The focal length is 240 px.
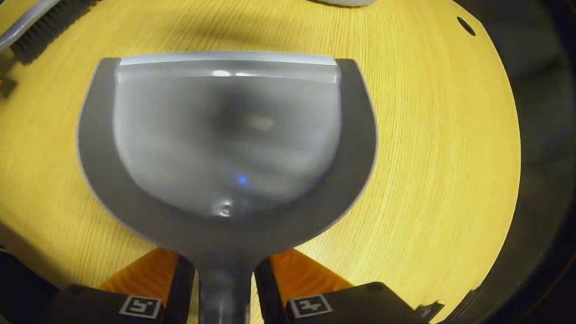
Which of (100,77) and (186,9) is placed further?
(186,9)

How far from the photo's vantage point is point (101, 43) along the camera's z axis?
0.480 feet

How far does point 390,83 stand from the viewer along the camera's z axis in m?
0.205

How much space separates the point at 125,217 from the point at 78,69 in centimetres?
17.3

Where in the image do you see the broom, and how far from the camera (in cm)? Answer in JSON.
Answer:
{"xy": [45, 18], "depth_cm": 9.8}

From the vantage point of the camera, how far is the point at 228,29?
17.7 centimetres

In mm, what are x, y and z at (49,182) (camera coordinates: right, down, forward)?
(-195, 29, 122)

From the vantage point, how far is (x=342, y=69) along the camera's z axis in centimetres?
17.6

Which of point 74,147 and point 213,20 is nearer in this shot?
point 74,147

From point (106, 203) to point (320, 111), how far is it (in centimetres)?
16.3

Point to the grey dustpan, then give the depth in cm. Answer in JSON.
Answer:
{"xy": [226, 139], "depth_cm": 15.8}

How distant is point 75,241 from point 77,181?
0.060 m

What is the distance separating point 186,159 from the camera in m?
0.150

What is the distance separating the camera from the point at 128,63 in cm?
13.2

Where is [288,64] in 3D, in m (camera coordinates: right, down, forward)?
(0.004, -0.081, 0.163)

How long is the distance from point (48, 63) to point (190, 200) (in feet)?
0.762

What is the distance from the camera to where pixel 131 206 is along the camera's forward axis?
0.395 feet

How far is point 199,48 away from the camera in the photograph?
0.555ft
